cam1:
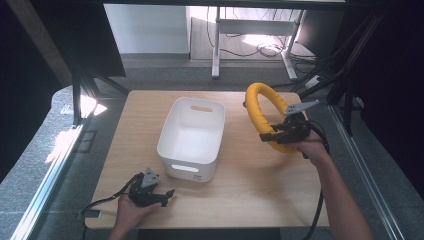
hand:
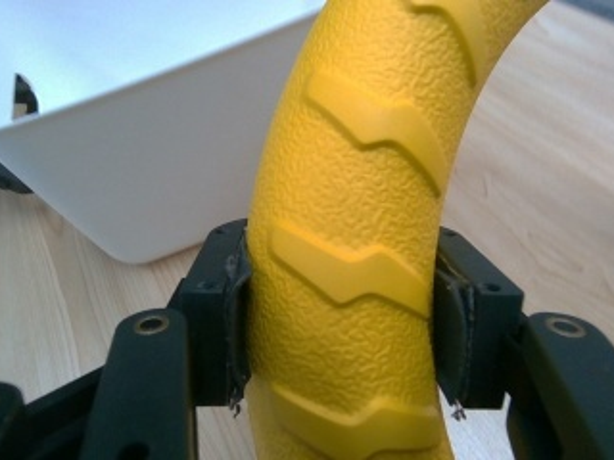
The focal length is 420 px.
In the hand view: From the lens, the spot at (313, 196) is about 8 cm away.
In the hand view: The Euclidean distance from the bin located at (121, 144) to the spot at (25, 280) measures 18 cm.
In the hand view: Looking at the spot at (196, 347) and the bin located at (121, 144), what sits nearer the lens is the spot at (196, 347).
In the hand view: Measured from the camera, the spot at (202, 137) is 23 cm away.
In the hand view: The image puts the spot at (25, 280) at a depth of 32 cm.
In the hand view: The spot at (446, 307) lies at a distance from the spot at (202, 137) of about 18 cm.
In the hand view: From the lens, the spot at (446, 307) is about 8 cm away.
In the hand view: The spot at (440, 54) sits 7 cm from the camera.
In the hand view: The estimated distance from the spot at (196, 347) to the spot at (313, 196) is 4 cm.
